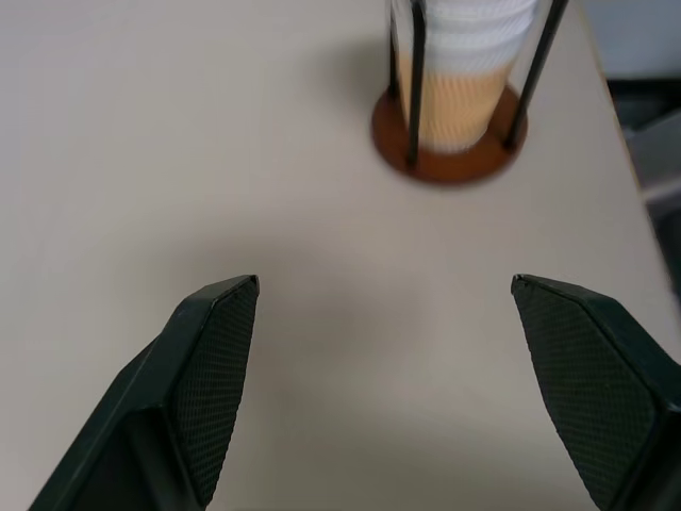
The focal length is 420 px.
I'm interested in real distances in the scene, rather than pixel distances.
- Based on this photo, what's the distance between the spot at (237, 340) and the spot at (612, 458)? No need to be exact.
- 70 mm.
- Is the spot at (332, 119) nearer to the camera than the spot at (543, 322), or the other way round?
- The spot at (543, 322).
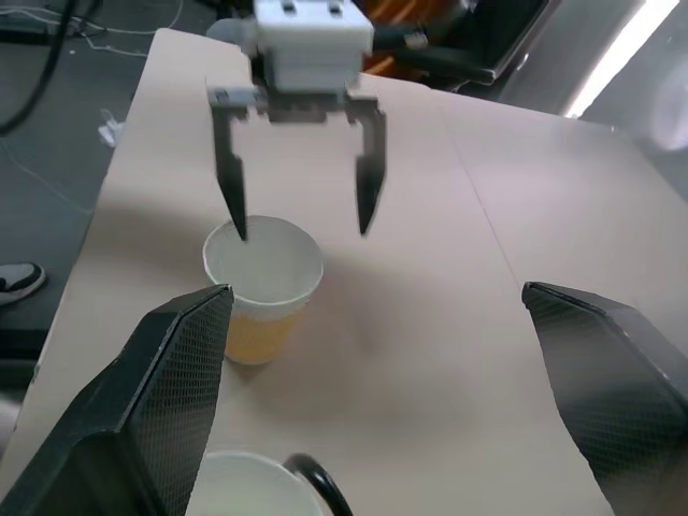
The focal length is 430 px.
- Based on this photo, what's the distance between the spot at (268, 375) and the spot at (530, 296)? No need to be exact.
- 225 mm.
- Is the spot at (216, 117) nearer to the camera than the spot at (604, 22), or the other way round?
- The spot at (216, 117).
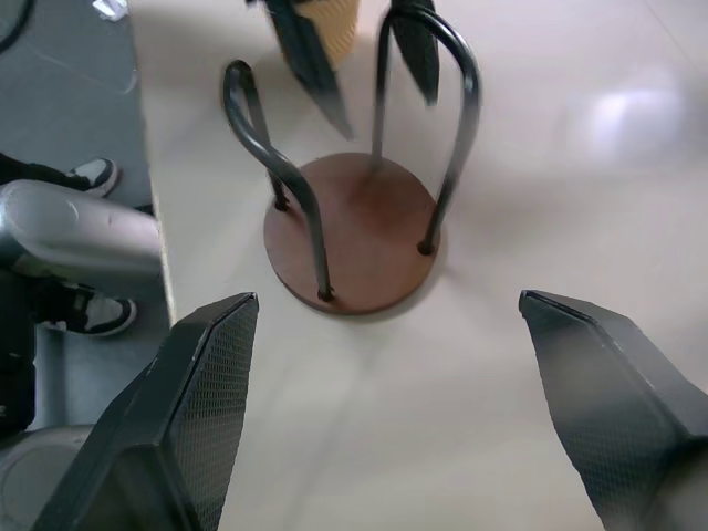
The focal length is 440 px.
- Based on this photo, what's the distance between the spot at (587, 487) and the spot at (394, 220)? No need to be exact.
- 202 mm.
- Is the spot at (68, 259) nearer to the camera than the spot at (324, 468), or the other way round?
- The spot at (324, 468).
